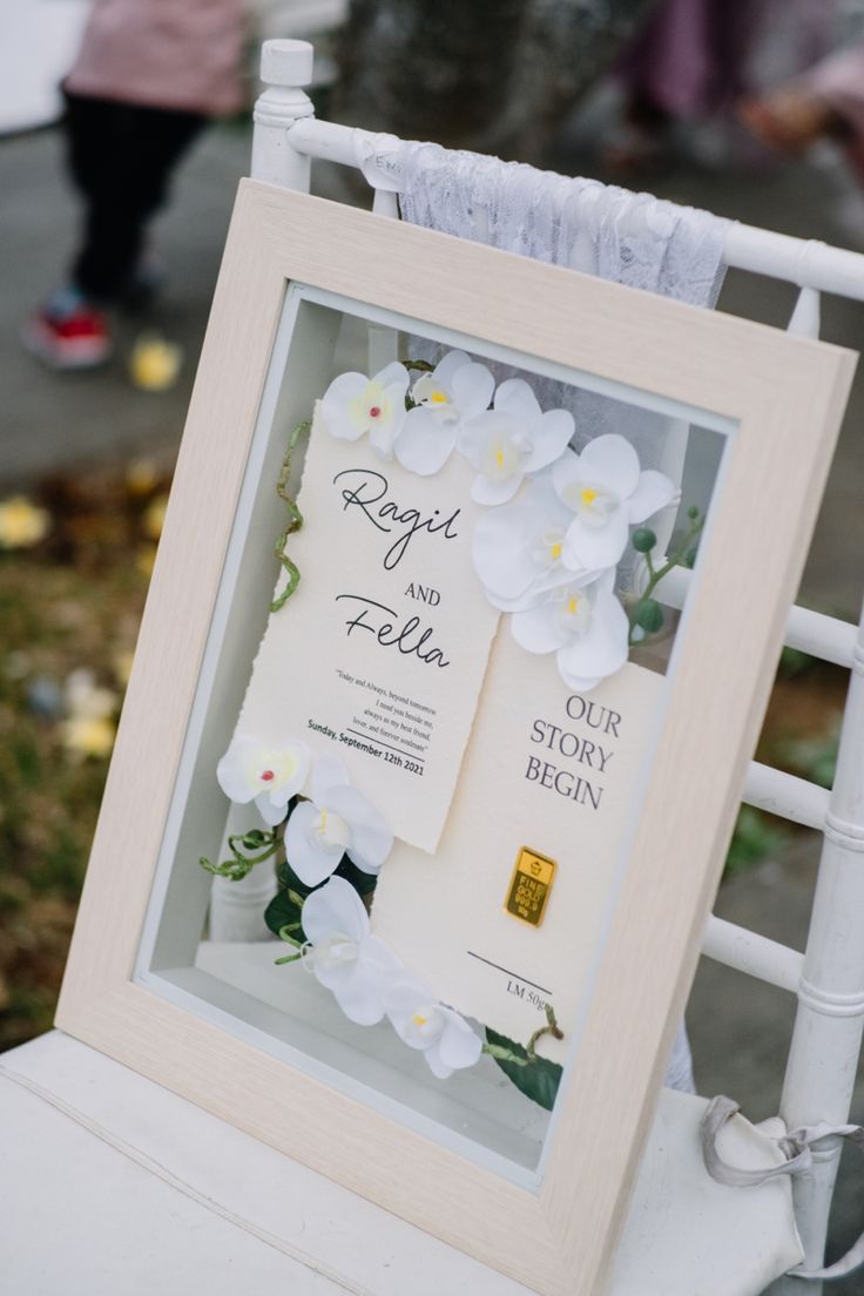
the white orchid flower located at <348, 951> longest visible dimension - 0.1m
